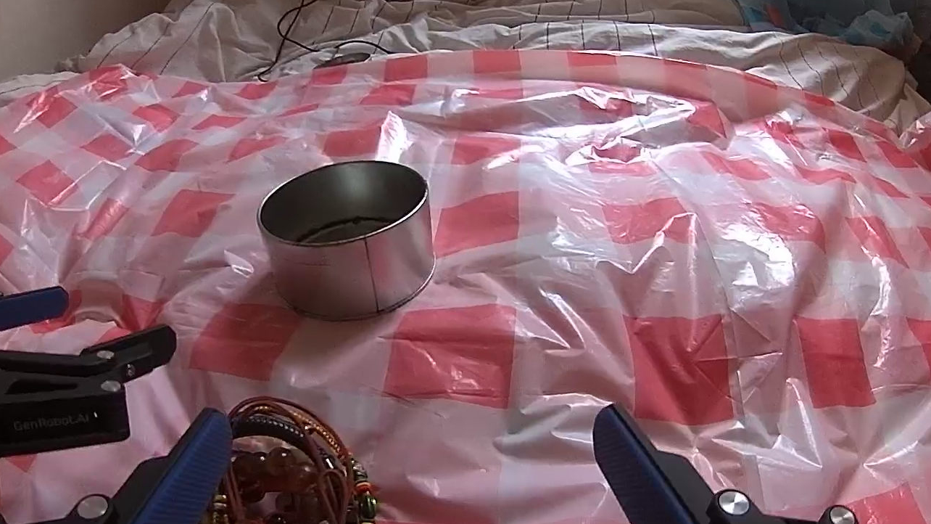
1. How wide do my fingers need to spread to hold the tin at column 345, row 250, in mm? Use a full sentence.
A gripper closing on the tin at column 345, row 250 needs an opening of about 92 millimeters.
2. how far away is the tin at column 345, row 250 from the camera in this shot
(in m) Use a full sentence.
Looking through the camera, the tin at column 345, row 250 is about 0.214 meters away.
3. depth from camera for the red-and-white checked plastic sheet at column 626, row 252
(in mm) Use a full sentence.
The z-distance from the camera to the red-and-white checked plastic sheet at column 626, row 252 is 225 millimeters.
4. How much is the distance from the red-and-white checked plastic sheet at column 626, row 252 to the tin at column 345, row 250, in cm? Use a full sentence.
The red-and-white checked plastic sheet at column 626, row 252 and the tin at column 345, row 250 sit about 15.1 centimeters from each other.
